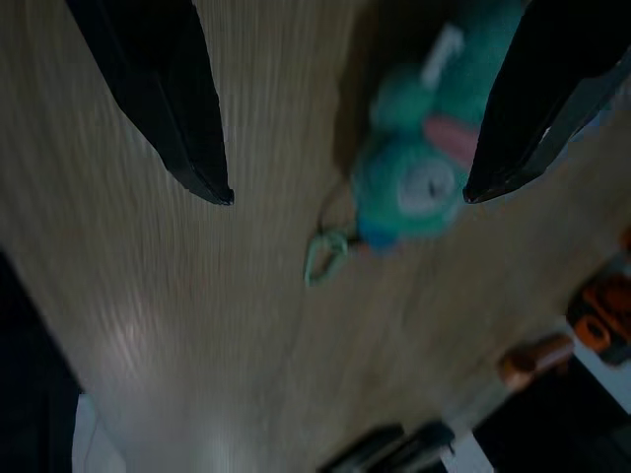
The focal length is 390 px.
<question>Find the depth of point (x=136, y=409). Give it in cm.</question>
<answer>28.1 centimetres</answer>
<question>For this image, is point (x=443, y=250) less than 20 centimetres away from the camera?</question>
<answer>no</answer>
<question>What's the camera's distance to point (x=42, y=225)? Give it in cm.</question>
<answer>14.8 centimetres</answer>
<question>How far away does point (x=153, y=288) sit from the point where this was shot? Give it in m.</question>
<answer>0.196 metres</answer>
